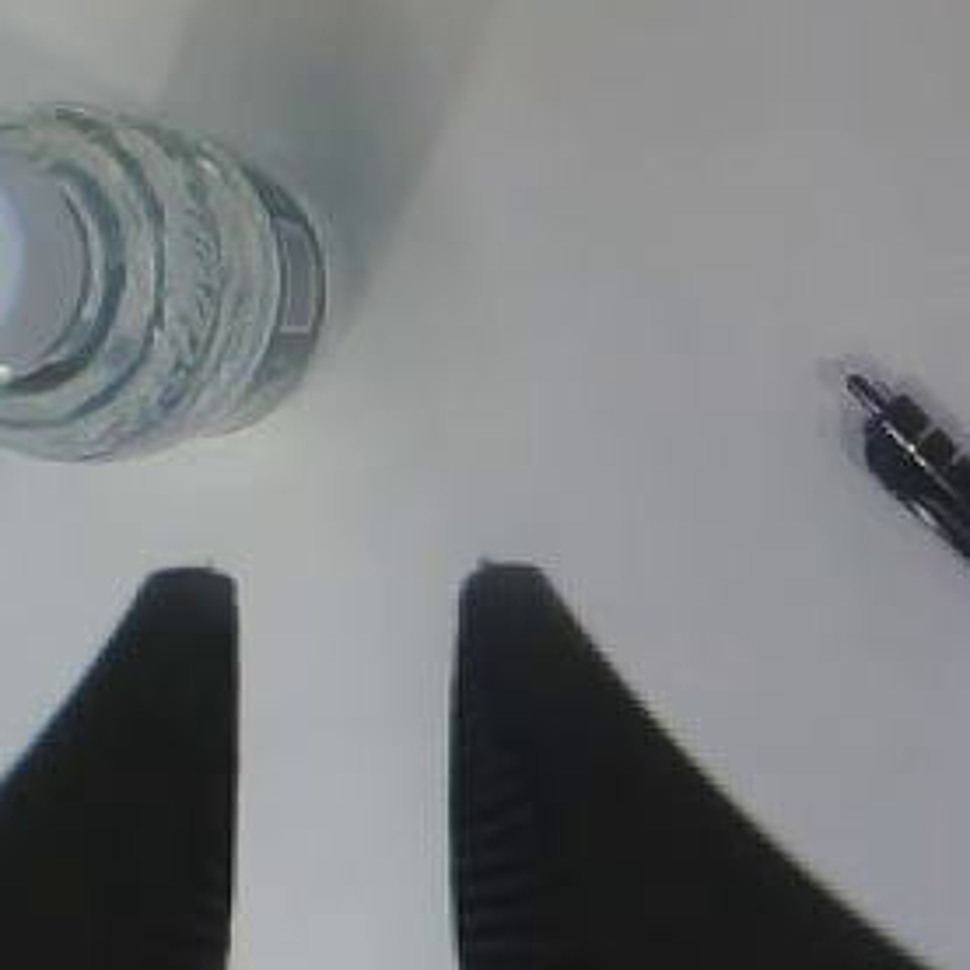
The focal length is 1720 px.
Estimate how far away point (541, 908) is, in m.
0.085
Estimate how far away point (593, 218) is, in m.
0.370
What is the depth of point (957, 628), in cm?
35.2
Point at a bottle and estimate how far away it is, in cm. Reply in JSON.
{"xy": [78, 278], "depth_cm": 22.5}
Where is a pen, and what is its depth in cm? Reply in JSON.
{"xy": [919, 463], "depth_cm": 34.9}
